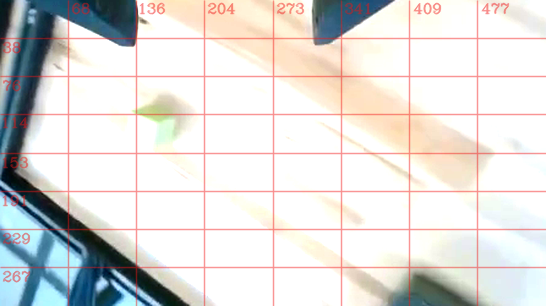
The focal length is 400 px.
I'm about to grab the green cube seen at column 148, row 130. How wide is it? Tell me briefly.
4.1 centimeters, roughly.
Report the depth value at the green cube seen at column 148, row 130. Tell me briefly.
Roughly 33.0 centimeters.
